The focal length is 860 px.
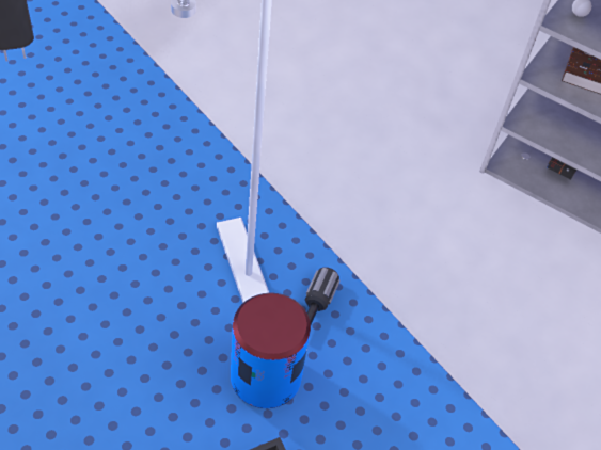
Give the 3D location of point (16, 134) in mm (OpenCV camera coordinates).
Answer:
(-354, -112, 1080)

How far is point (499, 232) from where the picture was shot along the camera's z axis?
221.1cm

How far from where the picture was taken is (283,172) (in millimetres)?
2276

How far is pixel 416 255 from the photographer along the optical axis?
2144 millimetres

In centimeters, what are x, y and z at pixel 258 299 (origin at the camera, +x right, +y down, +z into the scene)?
(-4.0, 7.1, 83.1)

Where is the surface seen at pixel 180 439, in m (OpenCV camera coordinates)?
(-0.118, 0.213, 0.852)

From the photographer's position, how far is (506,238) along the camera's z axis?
2.203m

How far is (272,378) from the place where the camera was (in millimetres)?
824

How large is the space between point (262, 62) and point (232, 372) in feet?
1.063

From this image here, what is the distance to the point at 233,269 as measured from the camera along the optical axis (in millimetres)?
971

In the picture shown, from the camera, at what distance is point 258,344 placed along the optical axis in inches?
31.49

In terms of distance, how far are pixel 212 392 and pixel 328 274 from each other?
18.3 centimetres

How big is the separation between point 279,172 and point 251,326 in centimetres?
148.2

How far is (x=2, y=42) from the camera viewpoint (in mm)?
604

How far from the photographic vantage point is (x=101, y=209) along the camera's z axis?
102.0 centimetres
